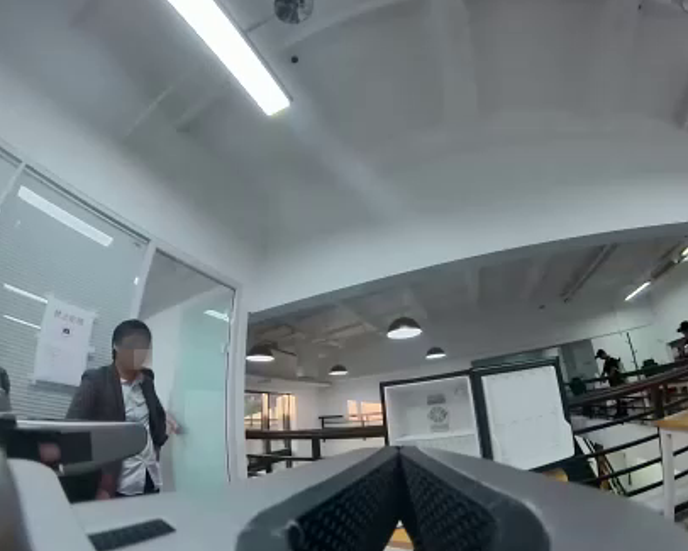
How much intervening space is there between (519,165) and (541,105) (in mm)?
886

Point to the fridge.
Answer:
[471, 414]

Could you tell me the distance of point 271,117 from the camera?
2464mm

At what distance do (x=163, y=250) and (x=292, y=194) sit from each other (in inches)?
63.86

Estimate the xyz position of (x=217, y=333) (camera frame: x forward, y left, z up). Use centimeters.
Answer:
(236.2, 121.3, -50.7)

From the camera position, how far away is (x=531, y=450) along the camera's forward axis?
637 mm

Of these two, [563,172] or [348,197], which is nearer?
[563,172]

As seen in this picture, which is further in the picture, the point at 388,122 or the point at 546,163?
the point at 388,122

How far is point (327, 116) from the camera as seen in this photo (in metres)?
2.461

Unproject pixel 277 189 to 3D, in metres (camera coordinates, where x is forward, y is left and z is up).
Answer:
(3.153, 0.817, 1.045)

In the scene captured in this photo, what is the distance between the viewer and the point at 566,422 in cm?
63.8

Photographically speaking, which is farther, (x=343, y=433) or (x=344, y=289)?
(x=344, y=289)

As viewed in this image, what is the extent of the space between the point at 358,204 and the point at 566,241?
1911 millimetres

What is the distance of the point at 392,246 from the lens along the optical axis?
219.4 cm

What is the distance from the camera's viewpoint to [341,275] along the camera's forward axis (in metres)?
2.303

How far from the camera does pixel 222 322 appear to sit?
2.406 metres

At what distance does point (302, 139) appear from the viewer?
2653mm

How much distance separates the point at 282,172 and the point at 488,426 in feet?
10.108
